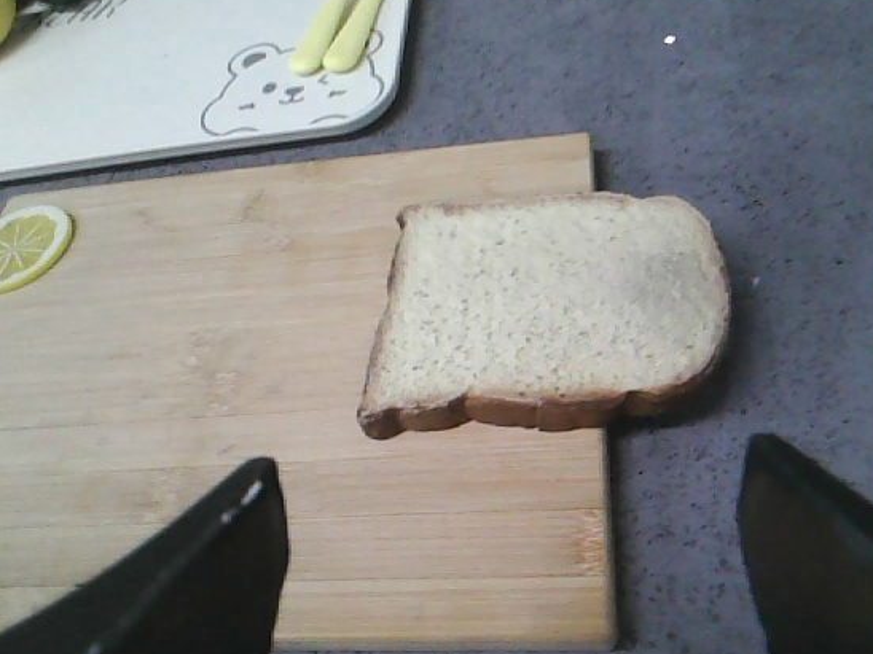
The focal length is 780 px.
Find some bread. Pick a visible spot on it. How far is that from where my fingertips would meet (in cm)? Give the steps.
Where the fingertips would meet: at (523, 505), depth ~ 11.7 cm
Bread: at (563, 312), depth ~ 30.2 cm
Ahead = object depth - fingertip depth = 30.2 - 11.7 = 18.5 cm
Right of the fingertips ~ 2.0 cm
Down from the fingertips ~ -2.3 cm
Total distance = sqrt(ahead**2 + right**2 + down**2) = sqrt(18.5**2 + 2.0**2 + (-2.3)**2) = 18.7 cm
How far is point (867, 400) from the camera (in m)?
0.293
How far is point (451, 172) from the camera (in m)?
0.388
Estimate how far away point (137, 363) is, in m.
0.348
